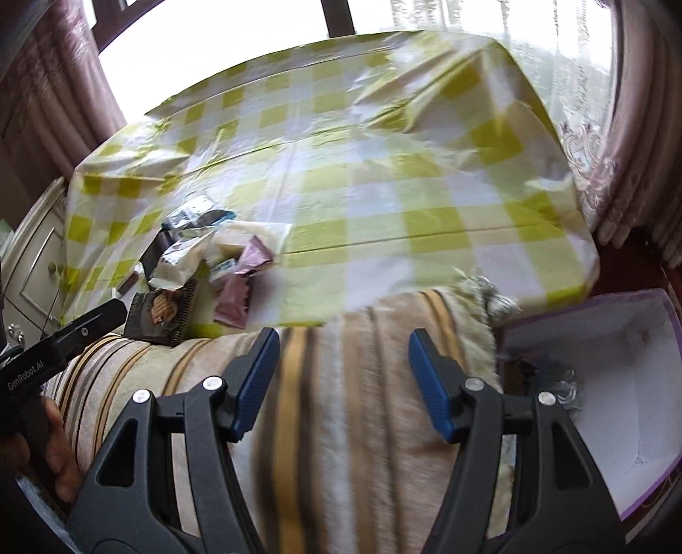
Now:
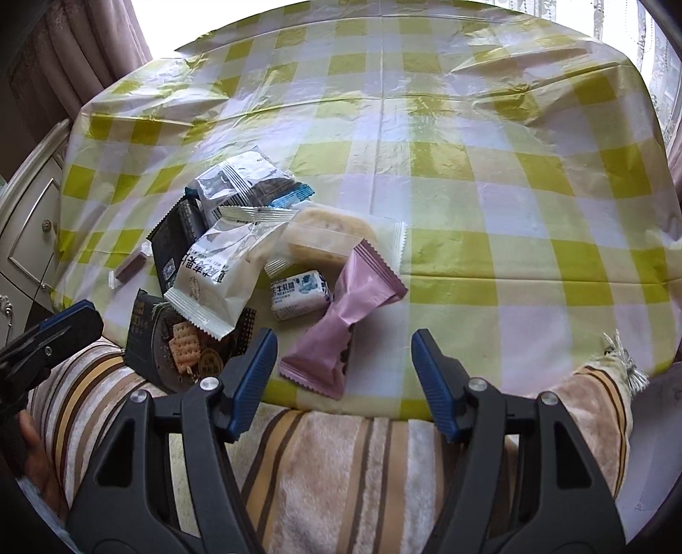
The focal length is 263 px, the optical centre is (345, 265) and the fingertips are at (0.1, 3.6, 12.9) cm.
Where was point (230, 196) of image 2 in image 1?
[187, 224]
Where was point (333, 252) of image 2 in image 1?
[241, 245]
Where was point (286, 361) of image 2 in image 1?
[215, 310]
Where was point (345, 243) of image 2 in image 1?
[247, 239]
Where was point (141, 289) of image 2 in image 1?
[137, 292]
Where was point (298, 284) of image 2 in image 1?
[222, 266]
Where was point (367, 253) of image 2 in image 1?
[255, 241]
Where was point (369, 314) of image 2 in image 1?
[256, 275]
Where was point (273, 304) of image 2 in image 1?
[209, 279]
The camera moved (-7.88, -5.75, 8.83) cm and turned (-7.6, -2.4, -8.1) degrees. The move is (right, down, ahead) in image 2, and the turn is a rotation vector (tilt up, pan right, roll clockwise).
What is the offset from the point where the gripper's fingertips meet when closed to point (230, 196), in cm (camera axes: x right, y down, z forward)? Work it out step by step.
In image 1: (187, 224)
Lens distortion: too large to triangulate
Estimated depth ≈ 17.2 cm
Right of the camera ≈ -8.3 cm
Down from the camera ≈ -5.0 cm
Offset = (right, down, depth) - fingertips = (-8.3, -5.0, 17.2) - (0.1, 3.6, 12.9) = (-8.4, -8.6, 4.3) cm
Would the fingertips close on that exact spot? no
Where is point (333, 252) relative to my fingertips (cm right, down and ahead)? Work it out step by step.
In image 1: (241, 245)
Lens distortion: too large to triangulate
Estimated depth ≈ 15.1 cm
Right of the camera = (x - centre x) × depth / focal length = (333 - 345) × 15.1 / 263 = -0.7 cm
Down from the camera = (y - centre y) × depth / focal length = (252 - 265) × 15.1 / 263 = -0.7 cm
Offset = (right, down, depth) - fingertips = (-0.7, -0.7, 15.1) - (0.1, 3.6, 12.9) = (-0.8, -4.3, 2.2) cm
Would the fingertips close on that exact spot? no
